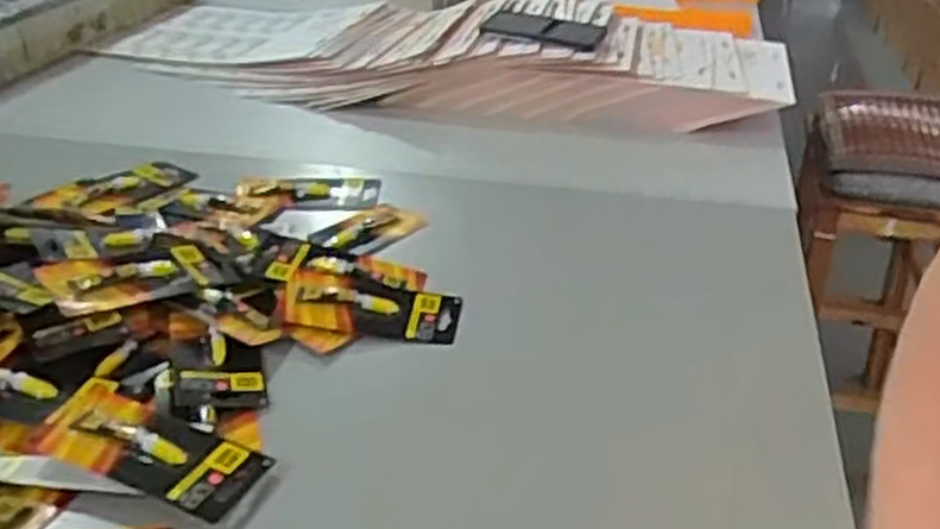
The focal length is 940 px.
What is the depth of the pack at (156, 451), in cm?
66.6
